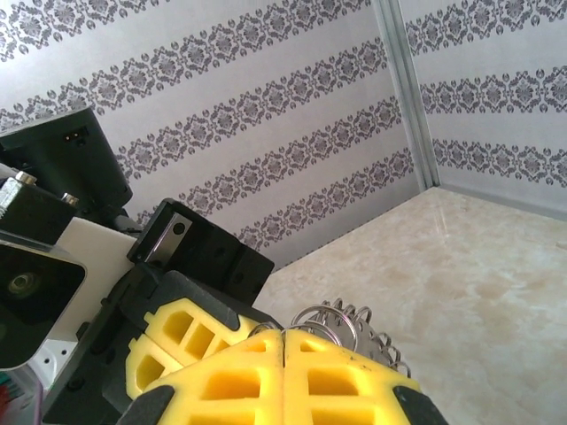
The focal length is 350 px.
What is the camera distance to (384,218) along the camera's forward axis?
0.813 meters

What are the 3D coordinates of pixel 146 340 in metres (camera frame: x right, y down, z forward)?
(-0.051, 0.046, 0.128)

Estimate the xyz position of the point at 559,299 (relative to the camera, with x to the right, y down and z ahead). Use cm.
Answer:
(35.6, 10.8, 44.5)

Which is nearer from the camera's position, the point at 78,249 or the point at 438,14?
the point at 78,249

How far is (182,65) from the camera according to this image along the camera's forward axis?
2.208 feet

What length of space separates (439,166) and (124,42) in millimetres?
747

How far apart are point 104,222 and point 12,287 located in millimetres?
92

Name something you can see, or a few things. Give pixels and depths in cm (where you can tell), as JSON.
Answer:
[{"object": "beige marbled table", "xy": [478, 293], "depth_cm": 50.4}, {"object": "keyring we see white walls", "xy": [353, 331]}]

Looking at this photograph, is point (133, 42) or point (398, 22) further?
point (398, 22)

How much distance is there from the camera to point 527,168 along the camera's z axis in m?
0.641

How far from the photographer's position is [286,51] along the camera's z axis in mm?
726

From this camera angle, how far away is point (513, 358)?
40.0 cm

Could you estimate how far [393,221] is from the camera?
78.0 cm

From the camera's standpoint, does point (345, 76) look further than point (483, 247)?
Yes

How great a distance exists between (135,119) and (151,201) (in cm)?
16.6

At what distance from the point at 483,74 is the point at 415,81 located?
184 millimetres

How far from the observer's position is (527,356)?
39.6 centimetres

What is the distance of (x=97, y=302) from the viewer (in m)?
0.154
